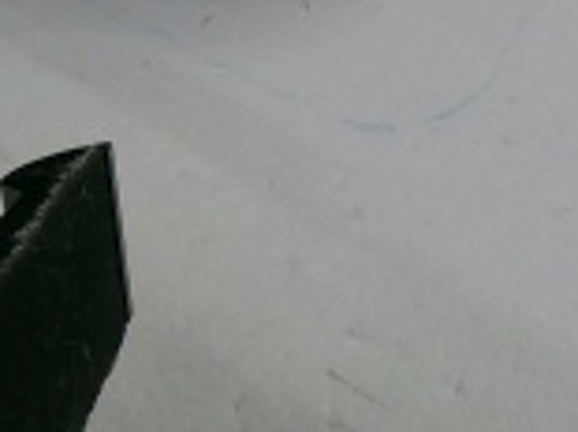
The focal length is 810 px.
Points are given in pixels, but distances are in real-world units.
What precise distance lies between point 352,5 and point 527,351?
0.117m

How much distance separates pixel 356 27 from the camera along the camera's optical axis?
23.0 centimetres

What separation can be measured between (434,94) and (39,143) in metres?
0.101

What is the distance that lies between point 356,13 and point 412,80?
30mm

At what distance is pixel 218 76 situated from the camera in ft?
0.699

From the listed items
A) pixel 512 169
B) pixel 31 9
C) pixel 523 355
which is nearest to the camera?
pixel 523 355

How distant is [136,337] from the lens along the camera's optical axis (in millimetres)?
165

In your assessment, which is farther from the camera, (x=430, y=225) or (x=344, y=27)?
(x=344, y=27)

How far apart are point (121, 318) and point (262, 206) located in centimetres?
7.5

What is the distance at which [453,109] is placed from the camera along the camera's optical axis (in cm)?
21.3

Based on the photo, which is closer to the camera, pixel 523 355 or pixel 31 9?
pixel 523 355

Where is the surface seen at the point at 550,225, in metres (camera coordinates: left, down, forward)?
(-0.063, 0.002, 0.191)

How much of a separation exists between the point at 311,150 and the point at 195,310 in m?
0.053

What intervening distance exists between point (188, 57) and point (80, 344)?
132 millimetres

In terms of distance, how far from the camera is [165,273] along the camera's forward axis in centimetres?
17.5

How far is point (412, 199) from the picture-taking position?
7.59 inches

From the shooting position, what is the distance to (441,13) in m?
0.238

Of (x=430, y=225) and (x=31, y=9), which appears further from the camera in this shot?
(x=31, y=9)

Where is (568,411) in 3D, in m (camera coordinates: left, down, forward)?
(-0.057, 0.040, 0.161)

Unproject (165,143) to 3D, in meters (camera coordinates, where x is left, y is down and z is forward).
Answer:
(0.029, -0.017, 0.198)

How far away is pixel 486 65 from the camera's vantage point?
0.225 meters

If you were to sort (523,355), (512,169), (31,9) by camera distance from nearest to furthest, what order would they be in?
(523,355)
(512,169)
(31,9)

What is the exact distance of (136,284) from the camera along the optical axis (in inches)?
6.79
